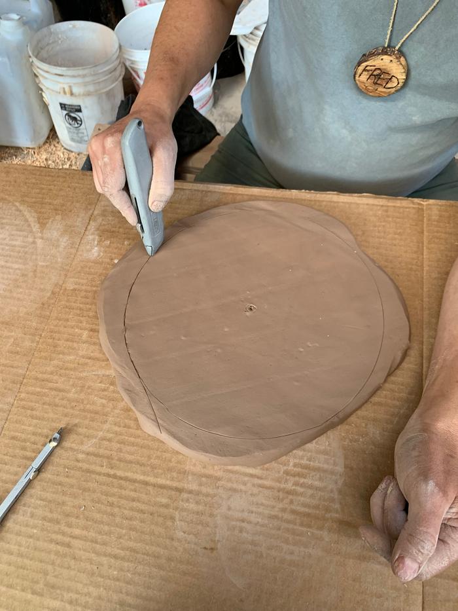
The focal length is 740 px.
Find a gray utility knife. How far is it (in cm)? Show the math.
Location: (140, 184)
Endpoints: (130, 121), (154, 253)
Size in pixels = √((154 - 130)² + (253 - 121)²) = 134 px
True size ≈ 14.5 cm
Distance = focal length · true size / size in pixels = 740 · 14.5 / 134 = 80.1 cm
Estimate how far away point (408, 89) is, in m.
0.866
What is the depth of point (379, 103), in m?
0.888
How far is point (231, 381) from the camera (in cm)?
80.2
